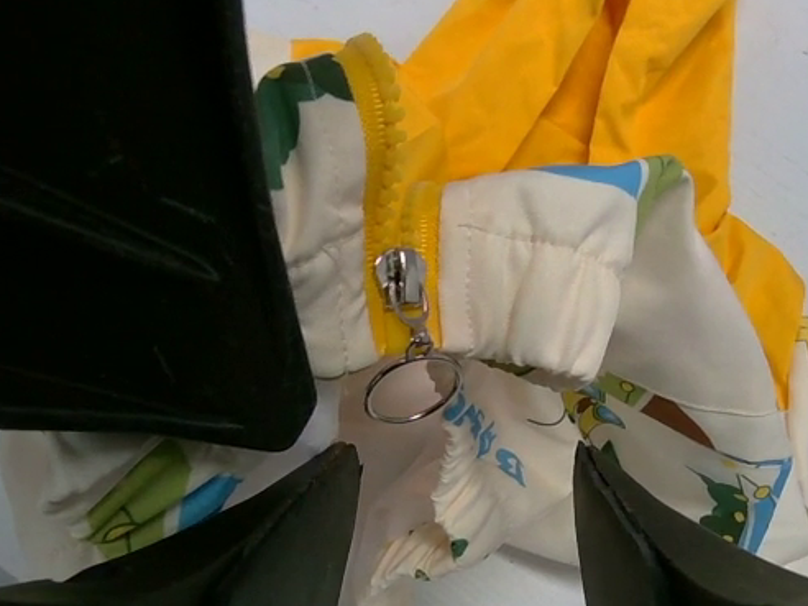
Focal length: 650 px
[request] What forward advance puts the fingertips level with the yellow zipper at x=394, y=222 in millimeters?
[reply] 14
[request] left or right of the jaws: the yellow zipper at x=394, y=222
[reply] left
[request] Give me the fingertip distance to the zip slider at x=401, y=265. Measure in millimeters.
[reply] 53
